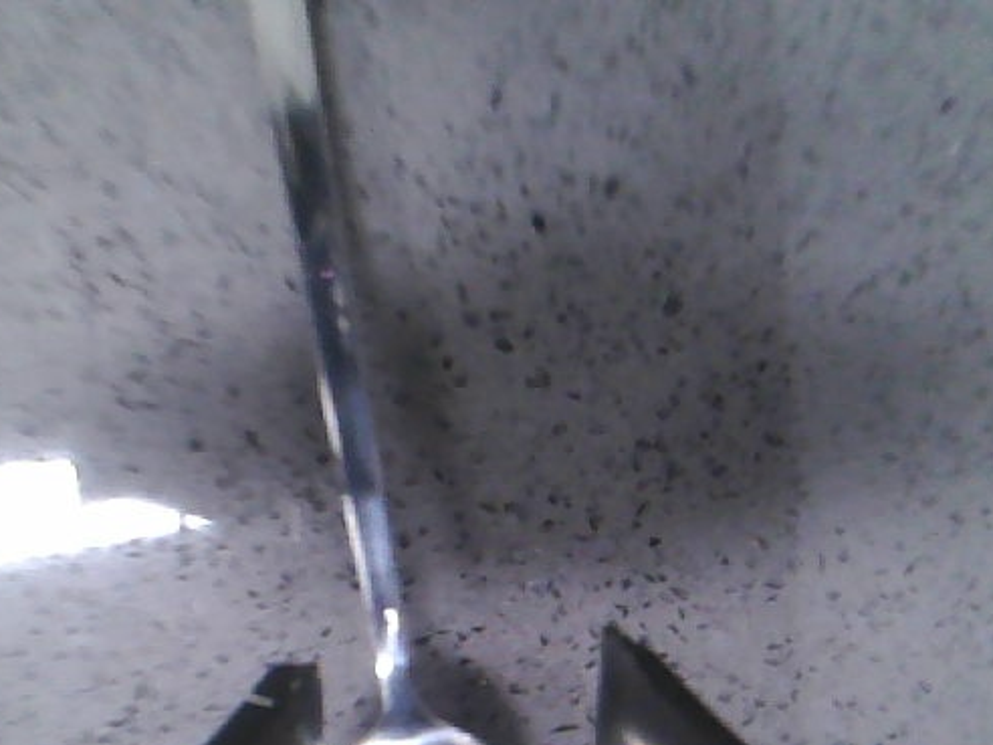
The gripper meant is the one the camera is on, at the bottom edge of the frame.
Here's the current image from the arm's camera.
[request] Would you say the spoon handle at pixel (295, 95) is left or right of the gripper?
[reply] Left.
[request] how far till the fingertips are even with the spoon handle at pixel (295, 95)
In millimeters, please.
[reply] 65 mm.
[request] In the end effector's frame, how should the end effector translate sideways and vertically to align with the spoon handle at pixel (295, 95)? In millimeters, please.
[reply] Left by 27 mm / up by 70 mm.
